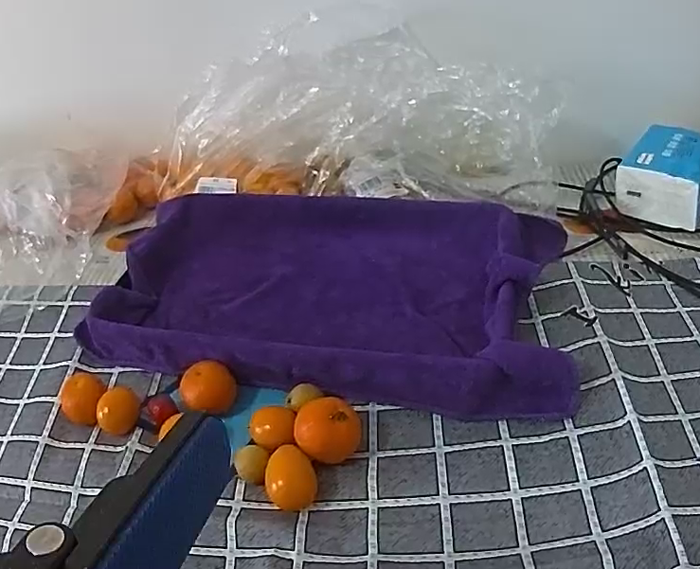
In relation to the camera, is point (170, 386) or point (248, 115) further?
point (248, 115)

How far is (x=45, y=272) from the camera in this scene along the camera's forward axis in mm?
540

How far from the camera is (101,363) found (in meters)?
0.45

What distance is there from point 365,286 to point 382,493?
19.8 cm

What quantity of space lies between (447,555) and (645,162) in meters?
0.42

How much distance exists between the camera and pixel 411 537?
1.017 feet

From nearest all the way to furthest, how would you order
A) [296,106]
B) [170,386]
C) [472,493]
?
[472,493], [170,386], [296,106]

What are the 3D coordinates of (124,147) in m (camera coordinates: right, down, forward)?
(-0.299, -0.170, 0.707)

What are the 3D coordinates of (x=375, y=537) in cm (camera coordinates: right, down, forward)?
(0.9, 14.4, 31.3)

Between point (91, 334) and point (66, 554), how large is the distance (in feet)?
1.36

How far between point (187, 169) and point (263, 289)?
21.5 cm

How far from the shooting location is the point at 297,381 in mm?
403

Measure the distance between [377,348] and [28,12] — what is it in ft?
2.02

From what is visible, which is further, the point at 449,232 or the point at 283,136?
the point at 283,136

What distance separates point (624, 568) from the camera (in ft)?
0.85

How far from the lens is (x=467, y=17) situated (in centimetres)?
58.1

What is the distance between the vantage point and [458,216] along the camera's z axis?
518 millimetres

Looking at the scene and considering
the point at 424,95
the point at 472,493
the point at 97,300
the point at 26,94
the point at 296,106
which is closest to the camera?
the point at 472,493

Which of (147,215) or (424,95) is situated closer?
(424,95)

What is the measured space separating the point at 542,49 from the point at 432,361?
41.3 centimetres

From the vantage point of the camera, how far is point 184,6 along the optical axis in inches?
23.65

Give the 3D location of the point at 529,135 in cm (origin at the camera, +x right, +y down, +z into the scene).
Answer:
(18.4, -15.5, 57.1)

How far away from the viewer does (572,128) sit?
64.0 cm
